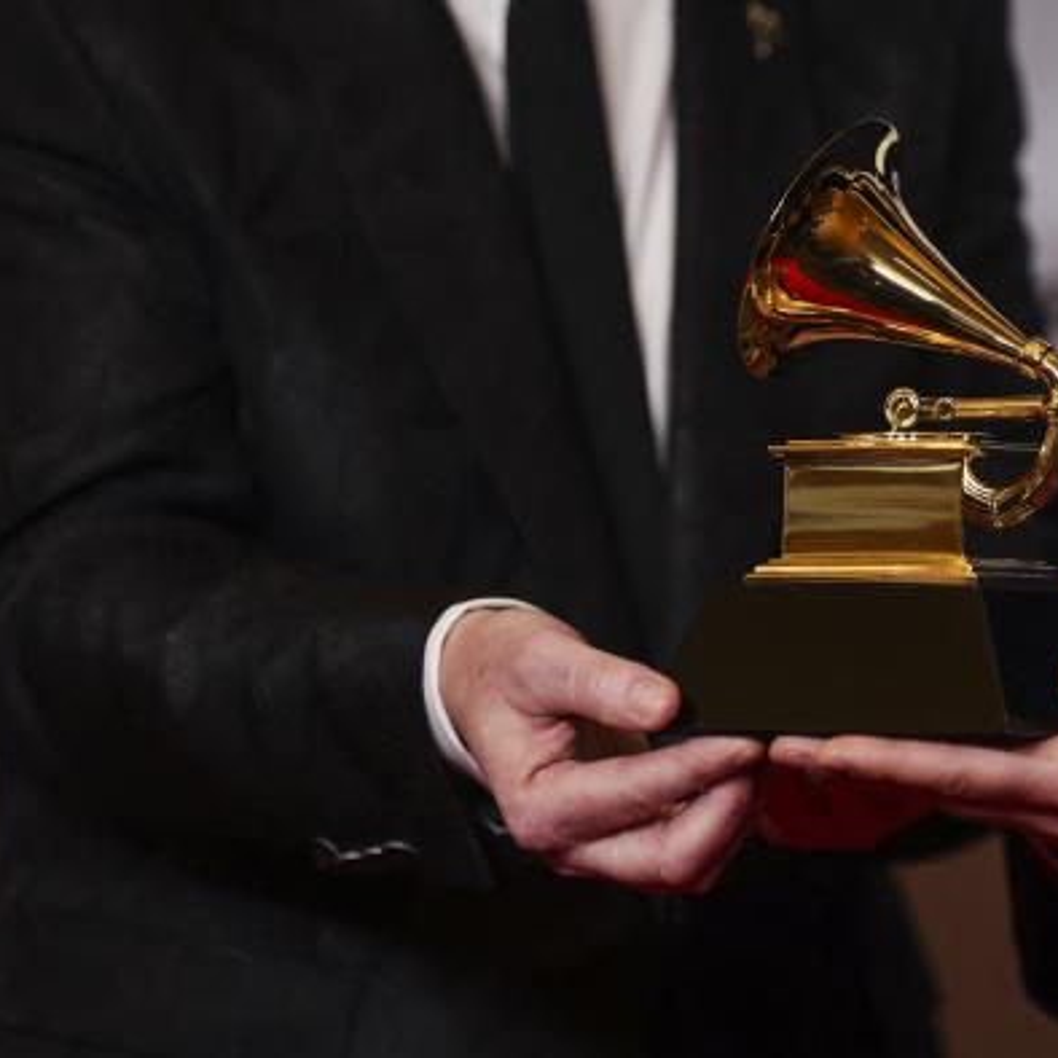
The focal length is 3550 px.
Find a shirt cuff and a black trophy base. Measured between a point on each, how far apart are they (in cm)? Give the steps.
Shirt cuff: at (433, 683), depth ~ 144.6 cm
Black trophy base: at (890, 661), depth ~ 133.8 cm
Offset in the image plane ~ 18.6 cm
Depth offset = 144.6 - 133.8 = 10.8 cm
Total distance = sqrt(offset in the image plane**2 + depth offset**2) = sqrt(18.6**2 + 10.8**2) = 21.5 cm
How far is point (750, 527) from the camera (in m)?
1.682
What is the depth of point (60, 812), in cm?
162.3
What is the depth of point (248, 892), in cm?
159.0
